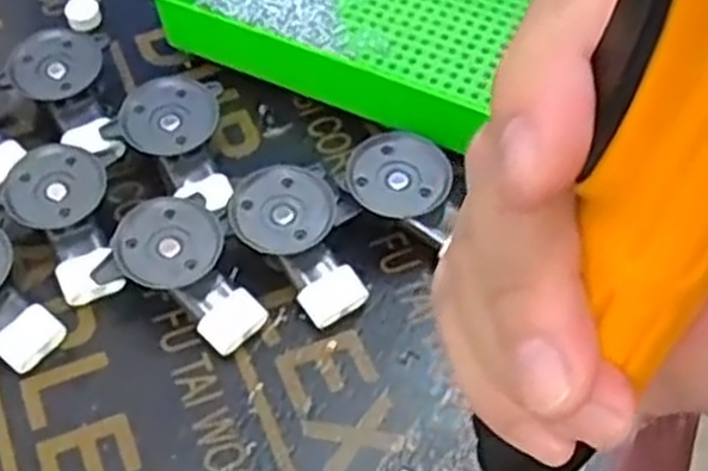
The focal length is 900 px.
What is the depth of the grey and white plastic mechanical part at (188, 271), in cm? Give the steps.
Edges: (119, 224), (268, 315)
Physical size ≈ 7.2 cm
Apparent size = √((268 - 119)² + (315 - 224)²) = 175 px
Depth = focal length × physical size / apparent size = 900 × 7.2 / 175 = 37.0 cm
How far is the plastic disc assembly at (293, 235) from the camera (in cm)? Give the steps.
Edges: (251, 173), (364, 304)
Physical size ≈ 7.2 cm
Apparent size = √((364 - 251)² + (304 - 173)²) = 173 px
Depth = focal length × physical size / apparent size = 900 × 7.2 / 173 = 37.5 cm
